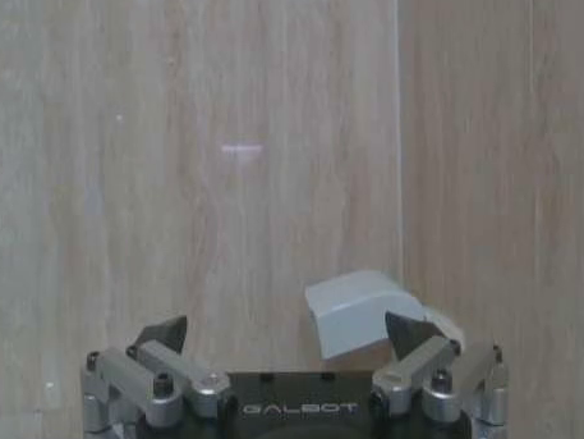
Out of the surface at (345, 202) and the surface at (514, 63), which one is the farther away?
surface at (345, 202)

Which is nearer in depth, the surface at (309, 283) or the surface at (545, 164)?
surface at (545, 164)

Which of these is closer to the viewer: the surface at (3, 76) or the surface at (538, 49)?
surface at (538, 49)

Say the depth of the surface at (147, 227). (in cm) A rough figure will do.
52

